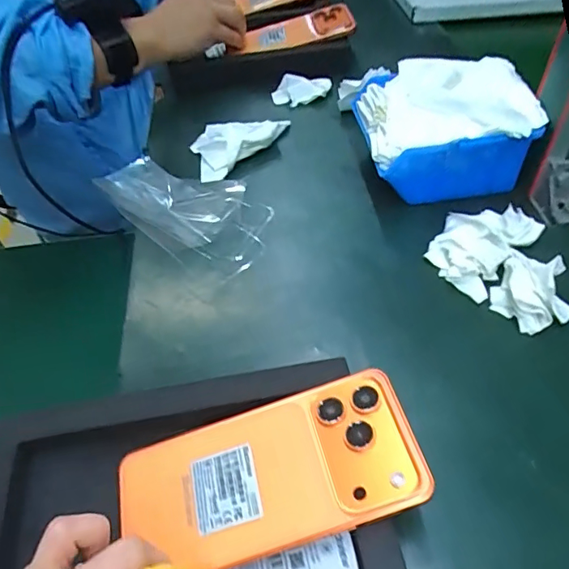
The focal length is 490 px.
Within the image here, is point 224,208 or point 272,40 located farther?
point 272,40

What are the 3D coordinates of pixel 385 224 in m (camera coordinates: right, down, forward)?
(0.088, -0.052, 0.428)

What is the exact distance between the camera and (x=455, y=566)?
25.8 cm

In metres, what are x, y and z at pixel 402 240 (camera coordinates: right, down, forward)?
(0.100, -0.037, 0.414)

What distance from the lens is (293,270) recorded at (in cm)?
41.0

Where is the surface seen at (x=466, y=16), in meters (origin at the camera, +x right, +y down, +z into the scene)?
(0.219, -0.322, 0.589)

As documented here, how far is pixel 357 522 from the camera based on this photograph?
24.1 cm

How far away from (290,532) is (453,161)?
30.2 cm

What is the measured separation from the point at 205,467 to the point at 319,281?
18.0cm

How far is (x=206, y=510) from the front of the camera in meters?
0.26

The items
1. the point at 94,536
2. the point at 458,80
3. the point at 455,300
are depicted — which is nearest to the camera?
the point at 94,536

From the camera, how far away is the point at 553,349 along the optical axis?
333 millimetres

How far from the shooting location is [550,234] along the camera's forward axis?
39.3cm

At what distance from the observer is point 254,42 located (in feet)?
1.89

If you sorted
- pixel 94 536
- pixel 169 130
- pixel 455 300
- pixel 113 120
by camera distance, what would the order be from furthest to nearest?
pixel 113 120
pixel 169 130
pixel 455 300
pixel 94 536

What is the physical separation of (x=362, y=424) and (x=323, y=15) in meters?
0.51

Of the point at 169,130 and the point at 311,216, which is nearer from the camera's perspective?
the point at 311,216

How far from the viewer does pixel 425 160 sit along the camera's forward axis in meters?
0.39

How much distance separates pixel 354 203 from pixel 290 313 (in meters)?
0.12

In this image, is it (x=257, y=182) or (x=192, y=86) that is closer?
(x=257, y=182)

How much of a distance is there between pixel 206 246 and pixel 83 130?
1.194 feet

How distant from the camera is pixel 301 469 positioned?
261 millimetres

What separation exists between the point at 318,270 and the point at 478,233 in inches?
5.10
